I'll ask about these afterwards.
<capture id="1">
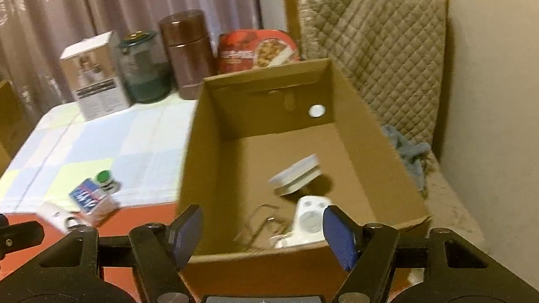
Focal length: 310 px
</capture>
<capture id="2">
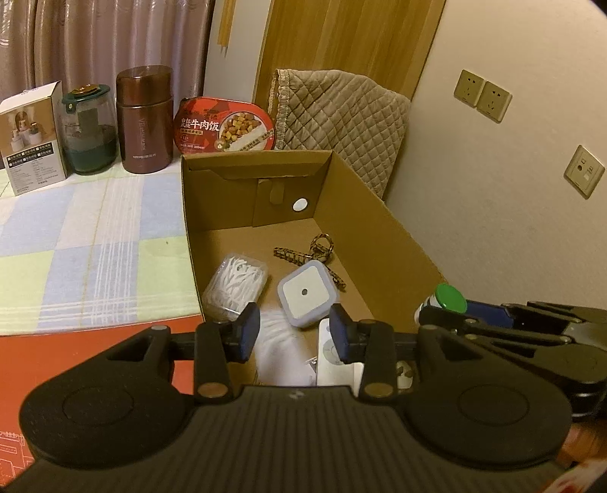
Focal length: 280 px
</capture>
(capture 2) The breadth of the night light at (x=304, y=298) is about 2.6 inches.
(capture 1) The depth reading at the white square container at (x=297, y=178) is 15.7 inches.
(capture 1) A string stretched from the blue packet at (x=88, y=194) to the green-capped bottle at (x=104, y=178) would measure 1.7 inches.
